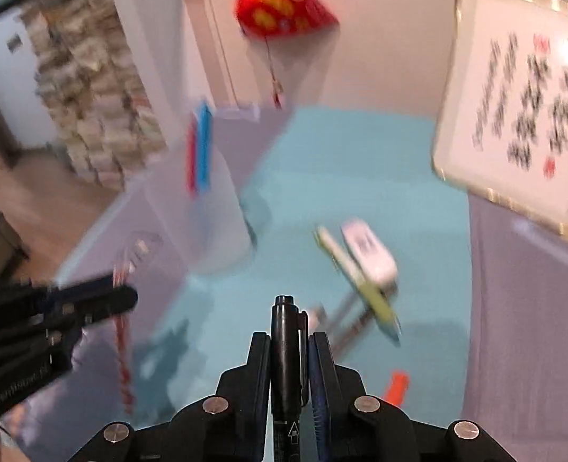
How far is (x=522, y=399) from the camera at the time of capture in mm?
165

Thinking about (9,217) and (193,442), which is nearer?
(193,442)

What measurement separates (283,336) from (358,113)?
0.435m

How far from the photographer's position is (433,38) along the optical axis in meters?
0.497

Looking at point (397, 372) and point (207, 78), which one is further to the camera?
point (207, 78)

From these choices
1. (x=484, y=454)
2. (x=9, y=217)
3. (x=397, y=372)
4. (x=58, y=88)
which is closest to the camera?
(x=484, y=454)

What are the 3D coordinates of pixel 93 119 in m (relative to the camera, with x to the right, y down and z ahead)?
(-0.796, -0.483, 1.151)

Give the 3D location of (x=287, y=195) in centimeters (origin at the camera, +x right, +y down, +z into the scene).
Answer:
(0.4, -3.8, 35.6)

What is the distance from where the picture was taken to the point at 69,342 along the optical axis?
11.9 cm

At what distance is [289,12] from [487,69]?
0.369 metres

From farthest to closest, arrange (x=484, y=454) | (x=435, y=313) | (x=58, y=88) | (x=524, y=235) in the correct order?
1. (x=58, y=88)
2. (x=524, y=235)
3. (x=435, y=313)
4. (x=484, y=454)

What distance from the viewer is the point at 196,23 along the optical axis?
620 mm

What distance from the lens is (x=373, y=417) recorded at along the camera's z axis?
0.230ft

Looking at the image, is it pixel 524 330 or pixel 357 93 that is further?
pixel 357 93

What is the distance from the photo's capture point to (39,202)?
1.584 metres

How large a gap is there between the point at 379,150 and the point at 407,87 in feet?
1.035

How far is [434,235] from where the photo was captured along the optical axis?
0.937 feet

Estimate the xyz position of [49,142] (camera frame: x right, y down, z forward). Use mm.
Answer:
(-1895, -756, 2087)

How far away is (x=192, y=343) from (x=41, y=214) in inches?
71.12

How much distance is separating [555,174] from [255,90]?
2.238ft

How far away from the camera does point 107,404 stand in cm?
21.2

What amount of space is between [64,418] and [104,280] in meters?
0.156

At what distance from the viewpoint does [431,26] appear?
1.582ft
